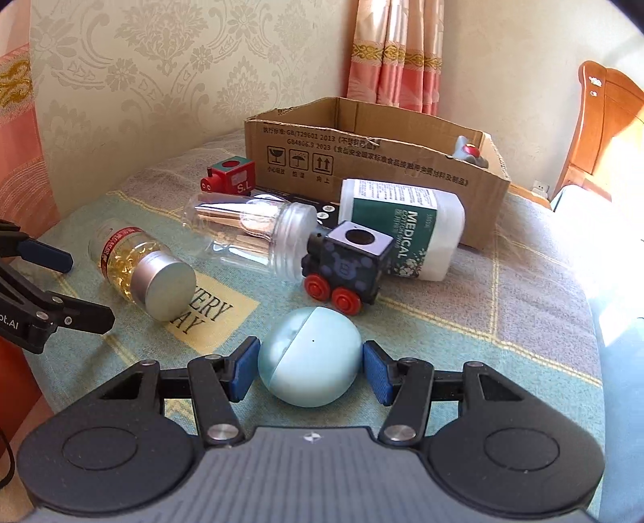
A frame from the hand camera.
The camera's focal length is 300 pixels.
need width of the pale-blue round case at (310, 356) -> 44 mm.
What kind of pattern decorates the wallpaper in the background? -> The wallpaper has an ornate floral, damask-like pattern.
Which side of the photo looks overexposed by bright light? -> The right side
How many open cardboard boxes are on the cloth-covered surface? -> One
